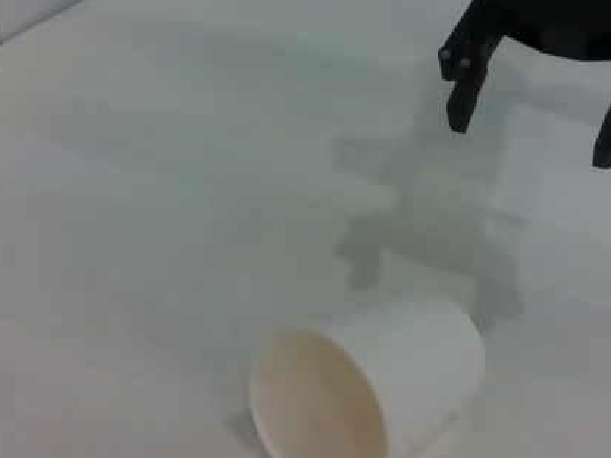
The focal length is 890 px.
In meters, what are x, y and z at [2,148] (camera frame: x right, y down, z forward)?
(-0.186, -0.049, 0.546)

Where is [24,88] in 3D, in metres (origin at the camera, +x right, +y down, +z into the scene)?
(-0.194, -0.097, 0.614)

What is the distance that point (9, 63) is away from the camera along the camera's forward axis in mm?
645

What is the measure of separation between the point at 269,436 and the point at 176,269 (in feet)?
0.406

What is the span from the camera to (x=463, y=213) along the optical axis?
543mm

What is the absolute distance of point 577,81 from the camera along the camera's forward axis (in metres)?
0.729

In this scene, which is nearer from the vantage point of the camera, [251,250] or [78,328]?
[78,328]

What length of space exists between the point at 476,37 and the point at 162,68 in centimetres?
31.7

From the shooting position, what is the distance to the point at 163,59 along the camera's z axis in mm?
680

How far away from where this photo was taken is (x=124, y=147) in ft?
1.850

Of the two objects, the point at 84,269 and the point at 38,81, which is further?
the point at 38,81

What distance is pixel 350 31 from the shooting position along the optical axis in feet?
2.524

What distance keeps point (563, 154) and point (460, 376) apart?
0.906ft

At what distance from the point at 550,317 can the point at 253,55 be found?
1.132 ft

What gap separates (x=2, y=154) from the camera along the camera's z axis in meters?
0.540

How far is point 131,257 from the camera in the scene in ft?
1.544
